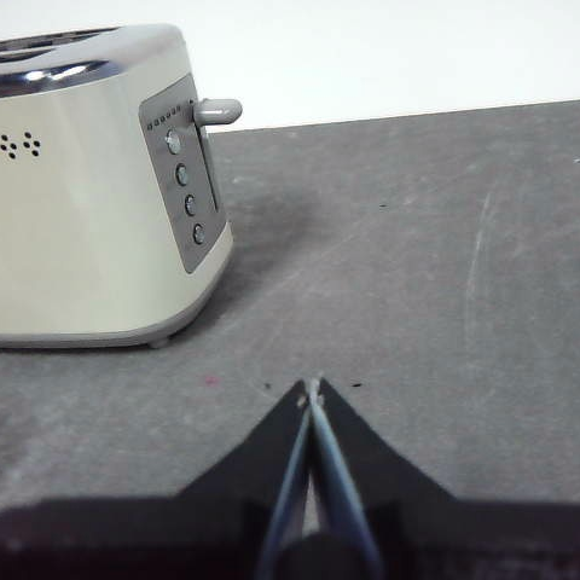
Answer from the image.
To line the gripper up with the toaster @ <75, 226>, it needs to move 13 centimetres to the left.
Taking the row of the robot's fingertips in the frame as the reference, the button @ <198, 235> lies above it.
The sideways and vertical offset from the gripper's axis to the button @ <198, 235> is 8 centimetres to the left and 3 centimetres down.
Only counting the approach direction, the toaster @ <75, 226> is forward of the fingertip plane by 20 centimetres.
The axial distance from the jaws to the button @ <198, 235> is 25 centimetres.
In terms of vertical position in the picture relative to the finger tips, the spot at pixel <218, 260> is further up.
